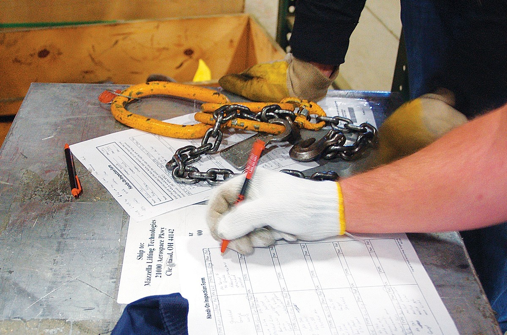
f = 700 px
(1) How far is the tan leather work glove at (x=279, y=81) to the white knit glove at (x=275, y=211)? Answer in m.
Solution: 0.336
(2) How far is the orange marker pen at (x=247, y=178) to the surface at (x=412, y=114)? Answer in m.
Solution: 0.292
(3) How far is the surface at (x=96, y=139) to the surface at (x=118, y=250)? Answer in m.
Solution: 0.227
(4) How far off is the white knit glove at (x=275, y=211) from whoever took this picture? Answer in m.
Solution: 0.794
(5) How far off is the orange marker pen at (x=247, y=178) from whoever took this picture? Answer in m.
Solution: 0.809
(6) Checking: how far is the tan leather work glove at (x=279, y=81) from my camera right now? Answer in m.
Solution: 1.075
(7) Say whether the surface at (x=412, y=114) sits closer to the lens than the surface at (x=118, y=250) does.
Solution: no
